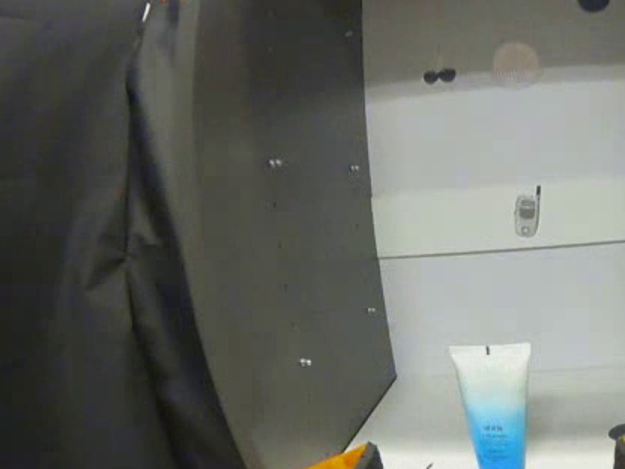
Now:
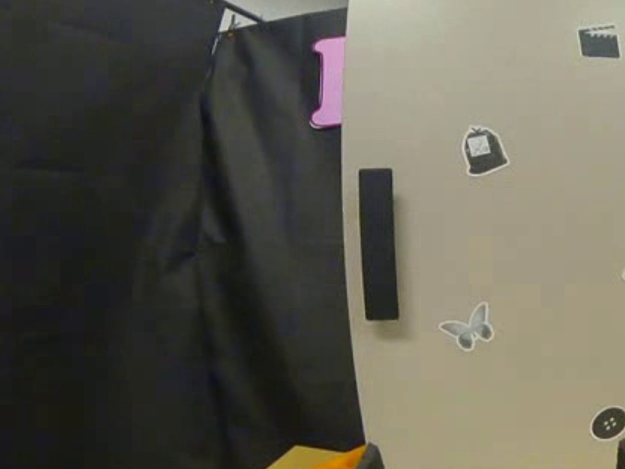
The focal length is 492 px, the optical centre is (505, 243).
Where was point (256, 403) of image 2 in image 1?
[212, 432]
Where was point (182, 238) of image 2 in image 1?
[108, 243]
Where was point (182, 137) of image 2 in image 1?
[104, 120]
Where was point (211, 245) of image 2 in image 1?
[143, 250]
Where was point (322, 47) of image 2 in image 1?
out of view
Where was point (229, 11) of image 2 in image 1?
out of view
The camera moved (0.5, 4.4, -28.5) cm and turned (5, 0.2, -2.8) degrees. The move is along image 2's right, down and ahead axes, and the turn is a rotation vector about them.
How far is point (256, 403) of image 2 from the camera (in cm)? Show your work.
Match in image 1: (212, 432)
Lens distortion: too large to triangulate
Depth ≈ 103.2 cm
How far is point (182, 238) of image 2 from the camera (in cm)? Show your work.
Match in image 1: (108, 243)
Lens distortion: too large to triangulate
Depth ≈ 103.1 cm
